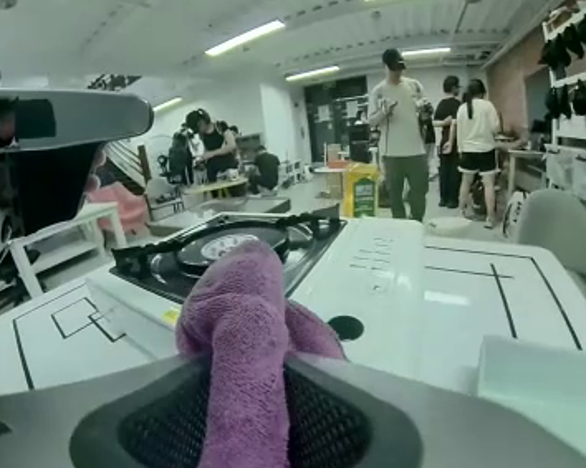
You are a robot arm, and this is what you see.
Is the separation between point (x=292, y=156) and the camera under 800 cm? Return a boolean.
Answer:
true
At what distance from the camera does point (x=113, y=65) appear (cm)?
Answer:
Estimated at 288 cm.
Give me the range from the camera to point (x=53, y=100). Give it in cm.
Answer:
It's 9 cm away.
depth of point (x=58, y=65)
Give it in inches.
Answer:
86 in.
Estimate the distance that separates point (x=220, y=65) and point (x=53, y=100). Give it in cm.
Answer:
Just about 549 cm.
